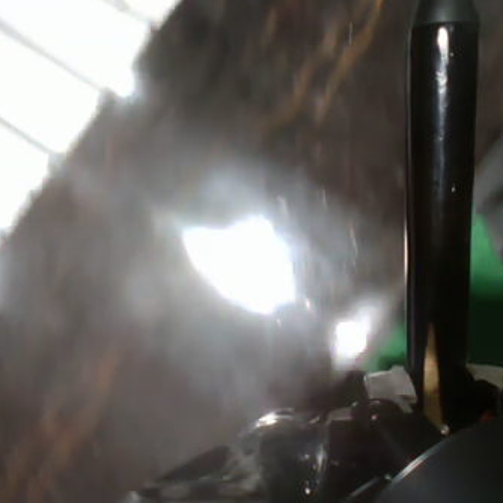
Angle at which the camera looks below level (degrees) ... 83 deg
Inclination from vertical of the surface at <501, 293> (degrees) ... 76 deg
